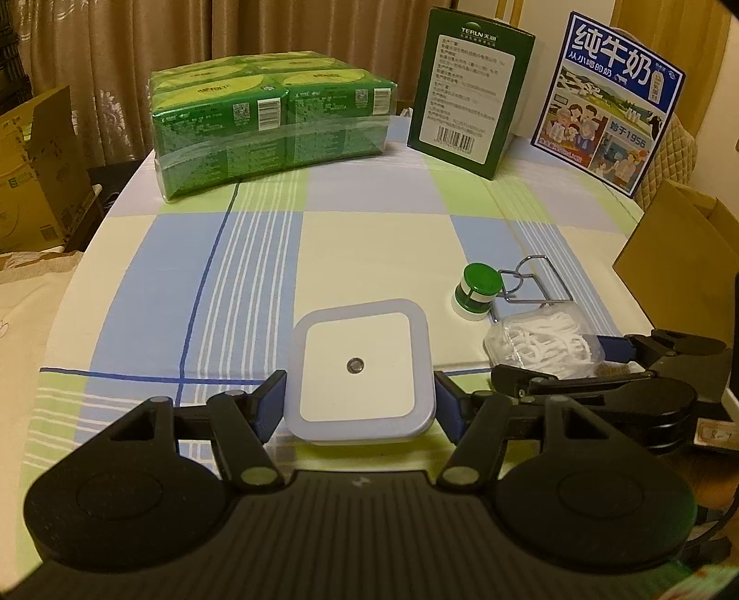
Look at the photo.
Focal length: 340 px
Are the camera and the spot at pixel (632, 307) separated by more than 100mm? True or false? Answer: true
For this image, determine the depth of the tall green carton @ (470, 87). Use mm. Digits only. Answer: 337
Is the white square night light @ (360, 368) more in the foreground than the spot at pixel (409, 145)? True or false? Answer: true
Quick one: depth of the blue milk carton @ (605, 100) in mm? Digits only. Answer: 401
how far behind the spot at pixel (397, 271), depth-wise, is the spot at pixel (548, 145) in mm? Digits only. Answer: 244
How far does the camera sit from the spot at pixel (230, 198) in mm? Digits only. Answer: 313
What's the front-to-back distance from the spot at pixel (182, 378) to the spot at pixel (593, 84), relative to the camera in mm? Digits only. Answer: 207
How far apart, point to point, are the tall green carton @ (470, 87) and the blue milk carton @ (605, 100) in mm? Digits only. Answer: 301
